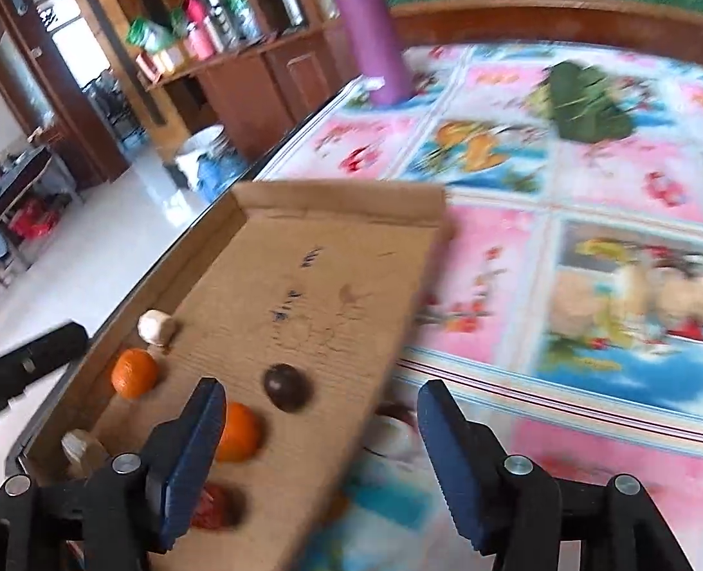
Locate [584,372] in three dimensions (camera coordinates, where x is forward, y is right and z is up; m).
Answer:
(0.178, 0.122, -0.045)

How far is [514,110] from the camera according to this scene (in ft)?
1.22

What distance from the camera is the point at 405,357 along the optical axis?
0.717 feet

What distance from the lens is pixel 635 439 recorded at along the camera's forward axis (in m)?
0.14

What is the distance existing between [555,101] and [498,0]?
944 mm

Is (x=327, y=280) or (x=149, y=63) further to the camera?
(x=149, y=63)

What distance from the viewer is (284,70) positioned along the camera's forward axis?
1.33 meters

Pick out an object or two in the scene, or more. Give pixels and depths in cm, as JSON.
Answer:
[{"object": "dark round fruit", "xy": [287, 388], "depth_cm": 20.1}]

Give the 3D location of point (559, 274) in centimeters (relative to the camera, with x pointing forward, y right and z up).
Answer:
(22.2, 13.0, 0.6)

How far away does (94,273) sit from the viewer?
2.02 metres

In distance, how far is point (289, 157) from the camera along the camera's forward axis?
42.4 centimetres

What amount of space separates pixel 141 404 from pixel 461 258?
0.24 meters

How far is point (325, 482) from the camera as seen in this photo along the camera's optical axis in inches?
6.92

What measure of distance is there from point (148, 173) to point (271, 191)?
310.3 cm

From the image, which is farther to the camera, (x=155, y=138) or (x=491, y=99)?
(x=155, y=138)

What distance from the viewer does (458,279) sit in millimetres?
246

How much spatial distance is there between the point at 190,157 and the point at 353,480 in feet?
6.12
